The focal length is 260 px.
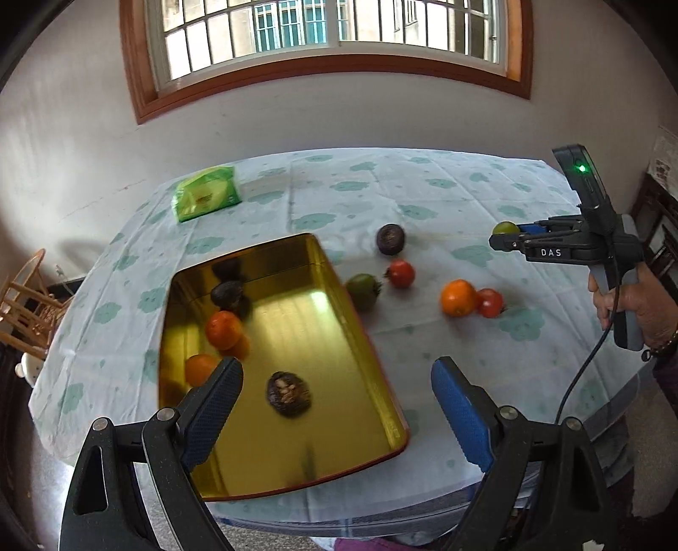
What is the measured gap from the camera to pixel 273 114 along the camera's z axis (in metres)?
0.725

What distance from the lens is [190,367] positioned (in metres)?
0.200

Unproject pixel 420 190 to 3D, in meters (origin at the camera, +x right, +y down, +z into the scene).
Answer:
(0.156, -0.183, 0.447)

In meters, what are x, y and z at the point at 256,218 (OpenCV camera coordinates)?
(-0.135, -0.116, 0.409)

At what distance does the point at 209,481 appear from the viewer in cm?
15.4

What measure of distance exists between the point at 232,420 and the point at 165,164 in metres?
1.040

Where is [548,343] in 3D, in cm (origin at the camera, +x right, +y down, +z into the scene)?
(24.0, 6.3, 21.9)

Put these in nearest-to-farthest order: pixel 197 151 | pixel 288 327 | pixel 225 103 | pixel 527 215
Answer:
pixel 288 327 → pixel 527 215 → pixel 225 103 → pixel 197 151

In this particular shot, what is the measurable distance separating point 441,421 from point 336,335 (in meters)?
0.129

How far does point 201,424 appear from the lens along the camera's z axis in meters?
0.070

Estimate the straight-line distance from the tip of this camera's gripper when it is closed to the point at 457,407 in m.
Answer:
0.067

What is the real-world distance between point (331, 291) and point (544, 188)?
653 millimetres

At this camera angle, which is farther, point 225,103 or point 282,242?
point 225,103

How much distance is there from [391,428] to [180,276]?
26.3 cm

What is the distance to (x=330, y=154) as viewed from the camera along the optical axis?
1.975ft

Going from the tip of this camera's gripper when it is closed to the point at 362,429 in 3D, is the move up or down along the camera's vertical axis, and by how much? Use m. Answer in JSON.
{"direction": "down", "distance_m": 0.080}

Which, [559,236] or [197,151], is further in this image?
[197,151]

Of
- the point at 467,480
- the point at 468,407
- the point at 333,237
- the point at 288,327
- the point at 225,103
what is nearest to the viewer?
the point at 468,407

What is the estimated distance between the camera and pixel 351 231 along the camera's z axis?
1.198 ft

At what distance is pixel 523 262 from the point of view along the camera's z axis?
0.308m

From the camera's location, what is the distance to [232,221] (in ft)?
1.342

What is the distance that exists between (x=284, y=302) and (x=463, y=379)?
223 mm

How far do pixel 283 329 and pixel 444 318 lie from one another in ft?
0.549

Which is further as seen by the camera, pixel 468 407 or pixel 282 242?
pixel 282 242

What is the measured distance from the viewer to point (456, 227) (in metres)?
0.364

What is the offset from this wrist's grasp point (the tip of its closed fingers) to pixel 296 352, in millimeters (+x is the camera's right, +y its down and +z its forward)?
(-39, 27, 112)

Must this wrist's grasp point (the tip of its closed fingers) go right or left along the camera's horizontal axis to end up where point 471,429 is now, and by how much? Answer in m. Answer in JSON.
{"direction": "right", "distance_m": 0.045}
